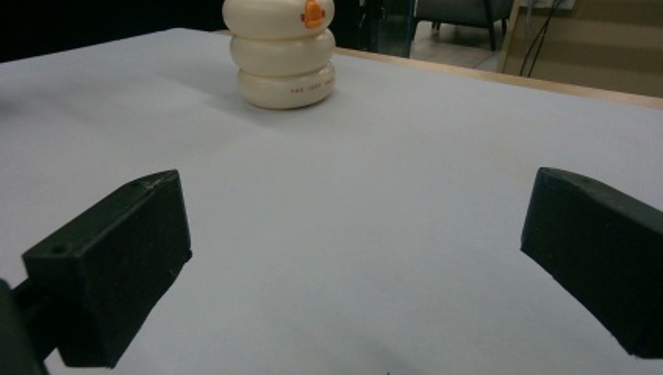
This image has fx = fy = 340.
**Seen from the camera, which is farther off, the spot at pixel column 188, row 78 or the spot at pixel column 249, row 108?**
spot at pixel column 188, row 78

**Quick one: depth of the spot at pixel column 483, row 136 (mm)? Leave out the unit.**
282

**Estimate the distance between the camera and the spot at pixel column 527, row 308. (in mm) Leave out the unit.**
151

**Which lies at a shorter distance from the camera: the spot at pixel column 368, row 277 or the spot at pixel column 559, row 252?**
spot at pixel column 559, row 252

